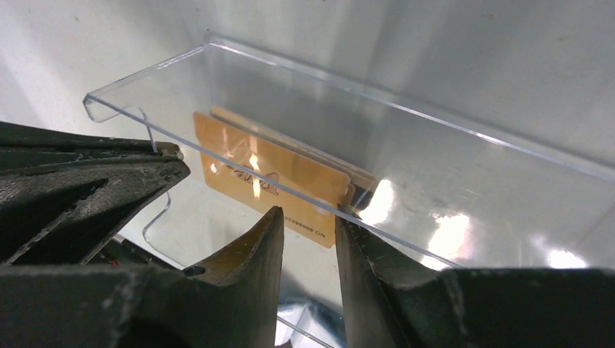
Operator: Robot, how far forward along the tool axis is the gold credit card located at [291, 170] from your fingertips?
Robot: Approximately 0.9 cm.
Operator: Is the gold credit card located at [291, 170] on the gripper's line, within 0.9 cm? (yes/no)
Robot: No.
